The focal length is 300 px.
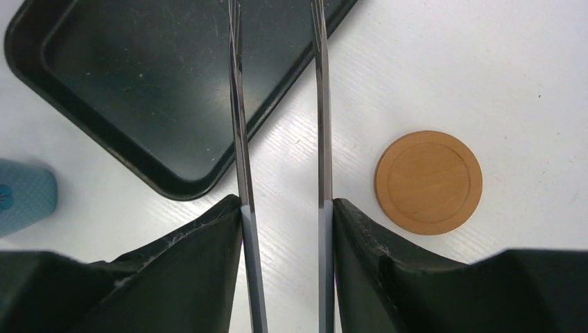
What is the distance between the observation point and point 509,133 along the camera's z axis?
255 mm

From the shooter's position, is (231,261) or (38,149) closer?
(231,261)

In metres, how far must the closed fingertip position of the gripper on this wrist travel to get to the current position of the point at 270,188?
0.123

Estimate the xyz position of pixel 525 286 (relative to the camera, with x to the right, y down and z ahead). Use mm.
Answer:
(25, 13, 32)

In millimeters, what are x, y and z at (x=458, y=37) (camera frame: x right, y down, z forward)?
(146, -111, 258)

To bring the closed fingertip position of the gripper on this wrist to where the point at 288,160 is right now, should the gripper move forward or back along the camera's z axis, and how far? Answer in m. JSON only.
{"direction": "forward", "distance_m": 0.121}

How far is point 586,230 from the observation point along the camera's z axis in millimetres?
251

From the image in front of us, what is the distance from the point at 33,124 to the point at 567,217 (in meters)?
0.496

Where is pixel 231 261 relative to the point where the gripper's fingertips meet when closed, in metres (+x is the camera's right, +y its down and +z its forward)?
(-0.022, 0.021, -0.028)

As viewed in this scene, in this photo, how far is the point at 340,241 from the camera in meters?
0.119

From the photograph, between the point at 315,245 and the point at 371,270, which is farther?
the point at 315,245

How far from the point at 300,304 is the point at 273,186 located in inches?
4.30

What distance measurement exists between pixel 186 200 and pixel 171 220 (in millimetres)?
30

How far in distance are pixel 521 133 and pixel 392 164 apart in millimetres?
114

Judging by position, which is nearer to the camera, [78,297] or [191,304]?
[78,297]

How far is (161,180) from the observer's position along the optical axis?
27.1cm

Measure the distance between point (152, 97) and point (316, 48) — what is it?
15.9 centimetres

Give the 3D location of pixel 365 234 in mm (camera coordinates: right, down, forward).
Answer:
(23, 22, 94)

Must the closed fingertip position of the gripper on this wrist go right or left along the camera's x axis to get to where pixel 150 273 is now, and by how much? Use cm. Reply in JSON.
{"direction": "left", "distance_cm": 2.3}

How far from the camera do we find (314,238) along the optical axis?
0.268 metres

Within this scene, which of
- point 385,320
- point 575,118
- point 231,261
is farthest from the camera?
point 575,118

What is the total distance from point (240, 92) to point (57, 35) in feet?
0.627

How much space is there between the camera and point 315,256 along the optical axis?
0.268 m

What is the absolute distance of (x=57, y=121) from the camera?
28.7 cm

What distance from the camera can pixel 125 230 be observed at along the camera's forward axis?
28.2cm

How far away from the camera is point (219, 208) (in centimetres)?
12.1

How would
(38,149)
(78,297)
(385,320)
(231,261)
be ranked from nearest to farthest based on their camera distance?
(78,297) → (385,320) → (231,261) → (38,149)
